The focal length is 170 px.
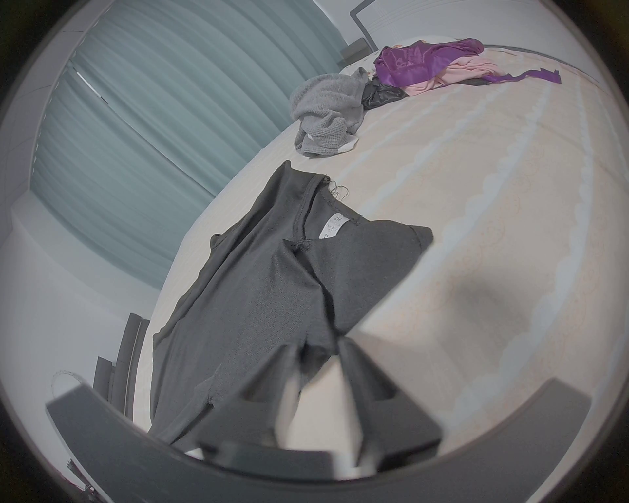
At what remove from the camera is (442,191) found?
111mm

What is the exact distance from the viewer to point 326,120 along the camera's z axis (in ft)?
0.707

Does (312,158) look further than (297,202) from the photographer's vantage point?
Yes

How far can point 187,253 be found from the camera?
624 millimetres

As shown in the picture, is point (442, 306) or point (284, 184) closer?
point (442, 306)

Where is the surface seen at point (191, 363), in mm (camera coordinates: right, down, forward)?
(-194, 176, 202)

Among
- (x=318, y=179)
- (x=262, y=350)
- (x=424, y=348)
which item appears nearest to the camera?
(x=424, y=348)

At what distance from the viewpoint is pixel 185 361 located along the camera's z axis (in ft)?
0.696

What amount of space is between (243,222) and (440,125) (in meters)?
0.300

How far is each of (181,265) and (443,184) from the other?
81.1 centimetres

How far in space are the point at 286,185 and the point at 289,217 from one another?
0.042m

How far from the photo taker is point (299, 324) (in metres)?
0.131

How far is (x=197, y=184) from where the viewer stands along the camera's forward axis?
1.210 metres

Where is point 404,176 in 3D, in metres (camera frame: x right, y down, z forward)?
(0.086, -0.071, 0.142)

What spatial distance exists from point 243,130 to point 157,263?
1.739 m

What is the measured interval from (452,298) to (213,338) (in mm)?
262

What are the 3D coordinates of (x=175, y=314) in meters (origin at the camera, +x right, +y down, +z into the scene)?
(-0.301, 0.136, 0.294)

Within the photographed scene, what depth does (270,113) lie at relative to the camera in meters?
1.042

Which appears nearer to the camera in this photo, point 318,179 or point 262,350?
point 262,350

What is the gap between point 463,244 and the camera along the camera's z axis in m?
0.085

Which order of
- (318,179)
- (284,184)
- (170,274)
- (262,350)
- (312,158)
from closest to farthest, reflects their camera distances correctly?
(262,350) → (318,179) → (284,184) → (312,158) → (170,274)

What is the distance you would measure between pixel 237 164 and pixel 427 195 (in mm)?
1472

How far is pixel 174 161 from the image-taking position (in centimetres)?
102.3
